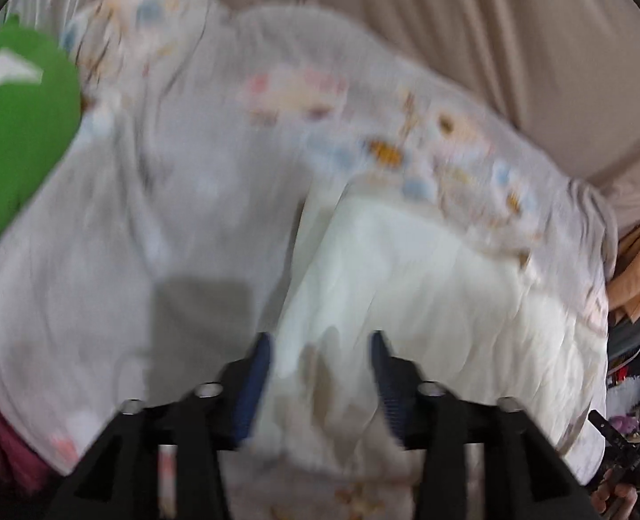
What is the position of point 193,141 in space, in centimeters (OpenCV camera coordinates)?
(-16.4, -15.5, 30.6)

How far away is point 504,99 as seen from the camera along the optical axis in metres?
0.478

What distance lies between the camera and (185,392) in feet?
0.650

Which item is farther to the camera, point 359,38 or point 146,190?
point 359,38

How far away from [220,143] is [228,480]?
14.96 inches

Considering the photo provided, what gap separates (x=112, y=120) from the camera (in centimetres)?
26.8

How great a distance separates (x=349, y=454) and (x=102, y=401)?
235 millimetres

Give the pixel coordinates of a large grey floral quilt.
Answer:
(178, 209)

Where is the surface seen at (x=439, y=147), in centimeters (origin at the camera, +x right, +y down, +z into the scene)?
(22.3, -21.1, 44.8)

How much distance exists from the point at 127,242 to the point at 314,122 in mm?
307

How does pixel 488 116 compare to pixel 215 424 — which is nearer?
pixel 215 424

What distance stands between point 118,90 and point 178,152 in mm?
186

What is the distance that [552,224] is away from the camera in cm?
47.8

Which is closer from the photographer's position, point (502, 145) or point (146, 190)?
point (146, 190)

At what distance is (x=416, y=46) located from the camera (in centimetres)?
45.6

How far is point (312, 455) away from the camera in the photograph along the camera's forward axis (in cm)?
19.9

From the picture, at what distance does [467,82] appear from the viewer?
0.490 m

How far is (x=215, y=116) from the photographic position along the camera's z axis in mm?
335
